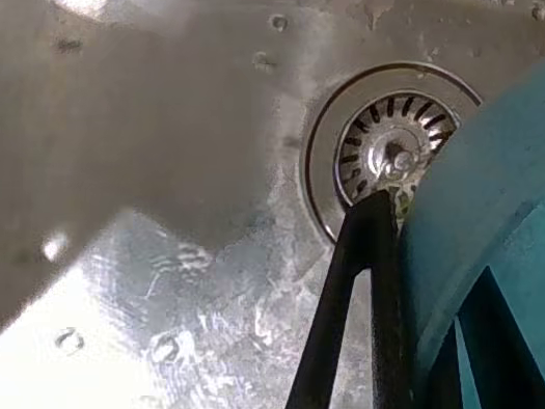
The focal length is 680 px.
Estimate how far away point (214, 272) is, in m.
0.348
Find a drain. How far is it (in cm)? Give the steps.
Pixel: (389, 119)
Opposite edges: (321, 224), (427, 65)
Size in pixels = √((427 − 321)² + (224 − 65)²) = 191 px
Real size ≈ 10.6 cm
Depth = focal length × real size / size in pixels = 680 × 10.6 / 191 = 37.7 cm
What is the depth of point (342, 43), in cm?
35.9
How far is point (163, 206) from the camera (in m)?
0.340
